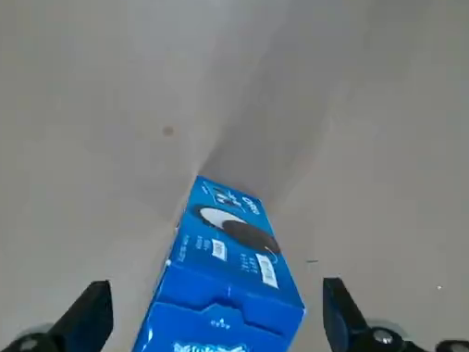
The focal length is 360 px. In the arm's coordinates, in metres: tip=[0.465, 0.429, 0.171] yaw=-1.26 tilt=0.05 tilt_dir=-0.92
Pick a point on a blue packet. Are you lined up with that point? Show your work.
Blue packet: at (225, 290)
Going straight down, the gripper lands at: (220, 281)
Error right in the image ≈ 0.002 m
Error up in the image ≈ 0.003 m
Image right, in the arm's axes = (cos(yaw), sin(yaw)) = (cos(-1.26), sin(-1.26)) = (0.306, -0.952)
Image up, in the arm's axes = (-sin(yaw), cos(yaw)) = (0.952, 0.306)
Move = error right × image right + error up × image up = 0.002 × (0.306, -0.952) + 0.003 × (0.952, 0.306) = (0.003, -0.001) m
Target = tip + move = (0.465, 0.429) + (0.003, -0.001) = (0.468, 0.428) m
Length of the move = √(0.003² + (-0.001)²) = 0.003 m
Lined up (within 0.02 m)? 0.003 < 0.02, so yes
